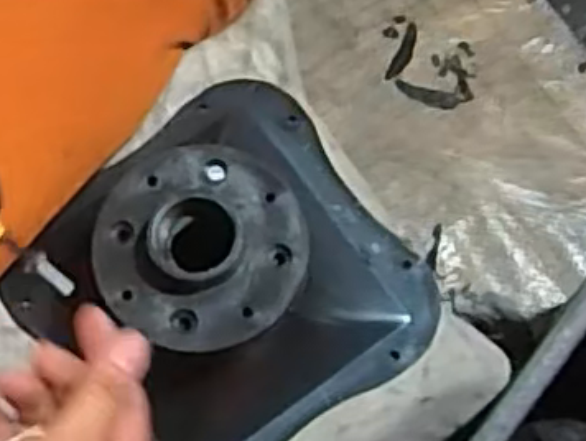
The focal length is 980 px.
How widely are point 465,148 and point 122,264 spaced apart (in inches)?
16.76

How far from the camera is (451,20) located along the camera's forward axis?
0.842 m

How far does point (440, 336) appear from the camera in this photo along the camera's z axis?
0.504 m

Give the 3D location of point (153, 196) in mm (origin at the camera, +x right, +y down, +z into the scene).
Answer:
(-64, -11, 453)

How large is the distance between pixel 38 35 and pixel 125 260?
113mm

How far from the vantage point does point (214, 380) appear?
18.98 inches

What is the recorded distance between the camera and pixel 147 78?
52.1cm

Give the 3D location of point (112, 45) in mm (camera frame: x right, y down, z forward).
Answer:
(-89, -87, 495)

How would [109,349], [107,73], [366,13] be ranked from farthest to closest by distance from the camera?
1. [366,13]
2. [107,73]
3. [109,349]

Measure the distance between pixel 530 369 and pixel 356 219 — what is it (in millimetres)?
120

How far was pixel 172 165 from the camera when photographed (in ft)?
1.501

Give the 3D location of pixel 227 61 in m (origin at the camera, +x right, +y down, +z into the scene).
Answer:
(-0.036, -0.088, 0.554)

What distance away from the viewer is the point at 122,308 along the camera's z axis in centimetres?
43.6

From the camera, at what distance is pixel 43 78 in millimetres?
469

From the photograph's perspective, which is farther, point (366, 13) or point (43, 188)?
point (366, 13)

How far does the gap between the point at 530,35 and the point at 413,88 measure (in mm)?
111

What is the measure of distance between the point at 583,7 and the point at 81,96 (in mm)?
518

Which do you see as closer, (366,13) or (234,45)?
(234,45)

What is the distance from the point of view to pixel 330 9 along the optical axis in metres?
0.850

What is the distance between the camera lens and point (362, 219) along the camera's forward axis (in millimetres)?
518

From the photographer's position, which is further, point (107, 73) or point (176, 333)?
point (107, 73)

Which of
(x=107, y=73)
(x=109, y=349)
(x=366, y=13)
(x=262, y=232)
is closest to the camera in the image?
(x=109, y=349)
